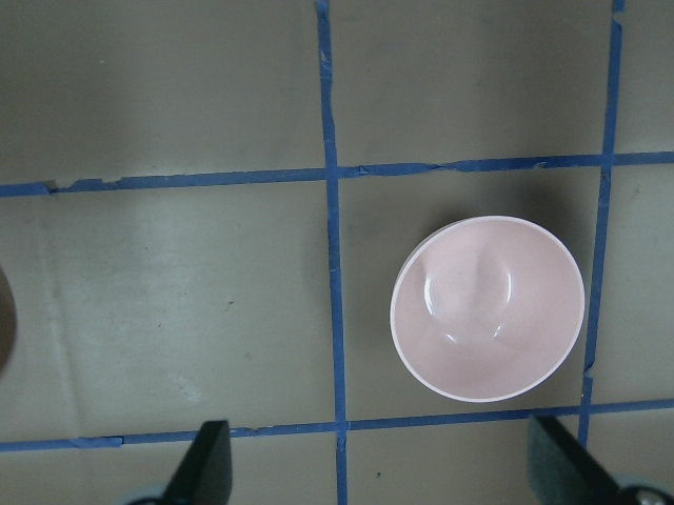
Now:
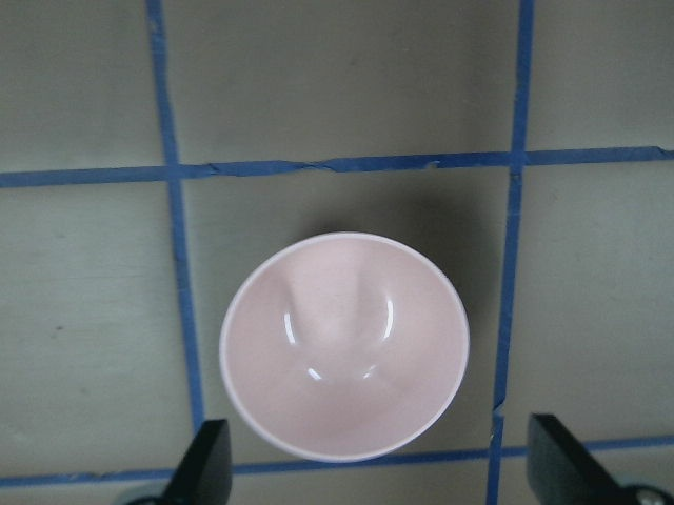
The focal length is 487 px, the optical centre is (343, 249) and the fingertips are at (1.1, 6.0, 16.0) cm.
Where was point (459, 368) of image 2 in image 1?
[575, 327]
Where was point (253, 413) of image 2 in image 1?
[410, 363]
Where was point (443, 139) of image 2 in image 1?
[549, 144]
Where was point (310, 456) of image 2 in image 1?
[452, 397]
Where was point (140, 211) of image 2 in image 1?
[304, 206]
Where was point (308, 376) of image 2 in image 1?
[441, 338]
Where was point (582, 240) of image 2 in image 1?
[659, 227]
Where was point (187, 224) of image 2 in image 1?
[341, 216]
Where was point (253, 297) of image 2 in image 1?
[411, 270]
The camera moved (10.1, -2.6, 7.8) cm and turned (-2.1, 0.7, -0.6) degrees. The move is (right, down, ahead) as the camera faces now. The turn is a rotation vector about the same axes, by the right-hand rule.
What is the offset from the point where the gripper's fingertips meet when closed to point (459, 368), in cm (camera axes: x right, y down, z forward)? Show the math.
In image 1: (575, 327)
Lens distortion: small
Corrected for the turn = (575, 327) rotated by (2.1, -0.7, 0.6) degrees = (566, 311)
Parallax in x = 566 - 459 = 107 px
Pixels from centre = 566 - 343 = 223 px
Depth = (focal length · move right - pixels from centre · move ahead) / parallax = (487 · 10.1 - 223 · 7.8) / 107 = (4918.7 - 1739.4) / 107 = 3179.3 / 107 = 29.7 cm
Right of the camera = (x - centre x) · depth / focal length = (459 - 343) · 29.7 / 487 = 7.1 cm
Down from the camera = (y - centre y) · depth / focal length = (368 - 249) · 29.7 / 487 = 7.3 cm
From the fingertips = (right, down, depth) - fingertips = (7.1, 7.3, 29.7) - (1.1, 6.0, 16.0) = (6.0, 1.3, 13.7) cm
Would closing now pinch that exact spot? no
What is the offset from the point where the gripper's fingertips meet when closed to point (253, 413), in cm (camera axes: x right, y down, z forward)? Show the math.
In image 1: (410, 363)
Lens distortion: small
Corrected for the turn = (410, 363) rotated by (2.1, -0.7, 0.6) degrees = (402, 345)
Parallax in x = 402 - 253 = 149 px
Pixels from centre = 402 - 343 = 59 px
Depth = (focal length · move right - pixels from centre · move ahead) / parallax = (487 · 10.1 - 59 · 7.8) / 149 = (4918.7 - 460.2) / 149 = 4458.5 / 149 = 29.9 cm
Right of the camera = (x - centre x) · depth / focal length = (253 - 343) · 29.9 / 487 = -5.5 cm
Down from the camera = (y - centre y) · depth / focal length = (413 - 249) · 29.9 / 487 = 10.1 cm
From the fingertips = (right, down, depth) - fingertips = (-5.5, 10.1, 29.9) - (1.1, 6.0, 16.0) = (-6.6, 4.1, 13.9) cm
Would closing now pinch that exact spot? no
